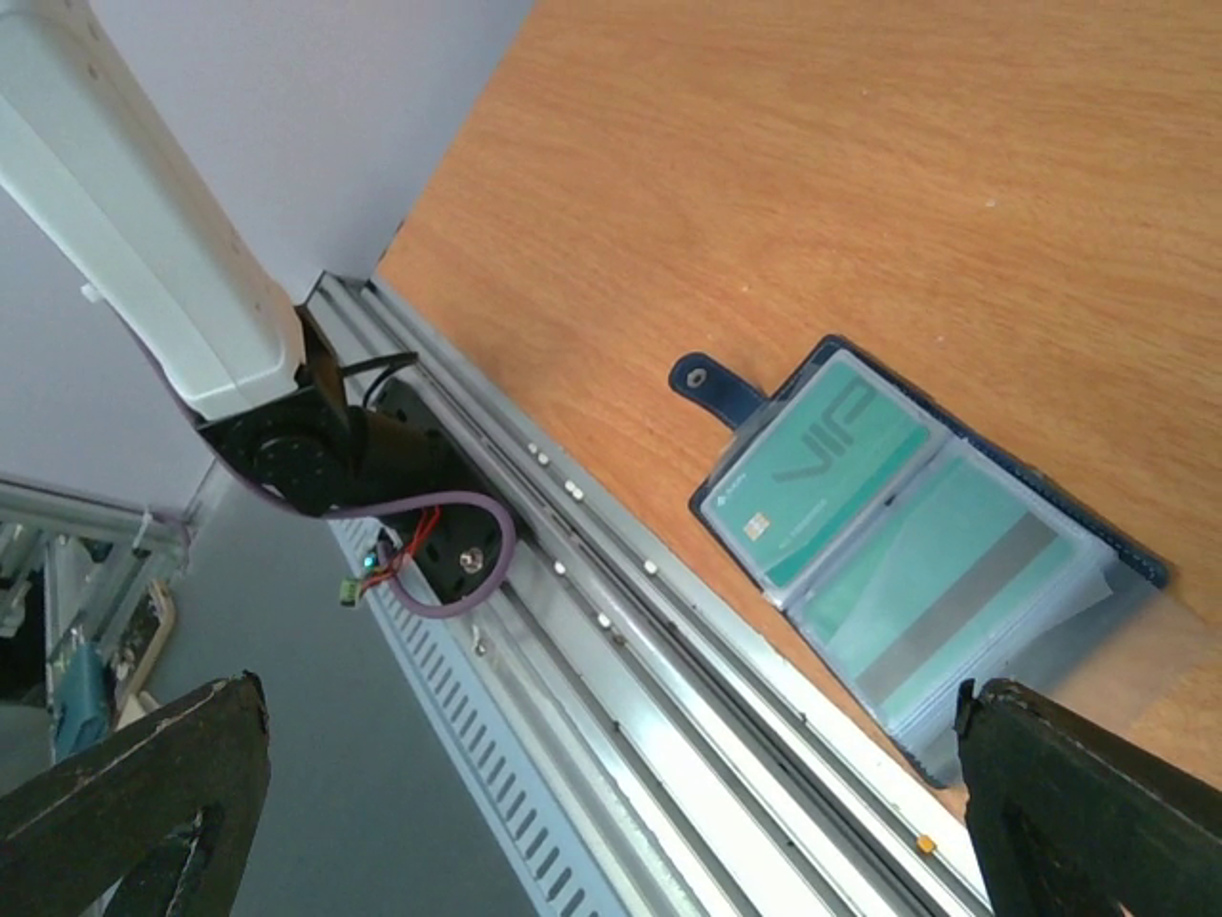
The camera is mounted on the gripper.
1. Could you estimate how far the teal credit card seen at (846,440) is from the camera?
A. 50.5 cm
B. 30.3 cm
B.
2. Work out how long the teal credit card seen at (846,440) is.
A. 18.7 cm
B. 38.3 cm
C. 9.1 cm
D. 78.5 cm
C.
